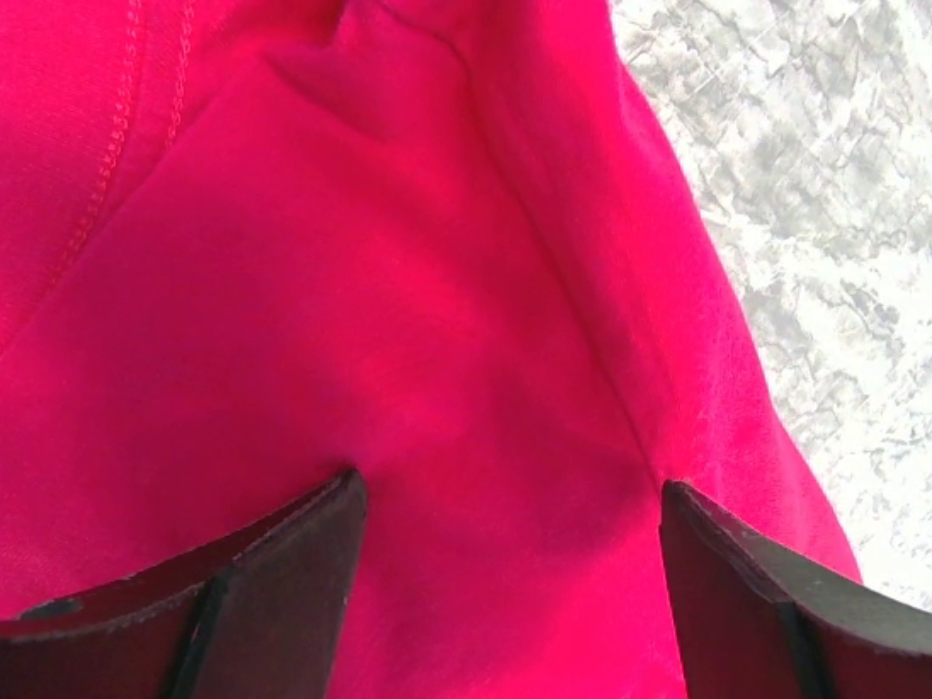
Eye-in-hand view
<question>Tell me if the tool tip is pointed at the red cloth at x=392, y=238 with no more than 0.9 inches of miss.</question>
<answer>no</answer>
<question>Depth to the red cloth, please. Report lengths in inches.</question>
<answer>5.4 inches</answer>
